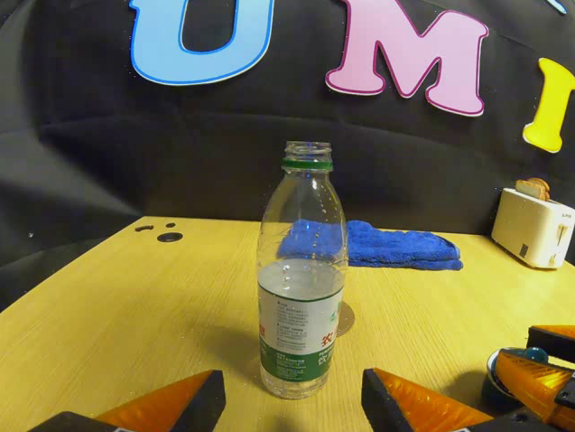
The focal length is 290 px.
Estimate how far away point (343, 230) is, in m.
0.180
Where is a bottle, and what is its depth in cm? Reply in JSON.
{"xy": [305, 225], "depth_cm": 16.8}
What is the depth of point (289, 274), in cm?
17.7
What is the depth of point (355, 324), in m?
0.339
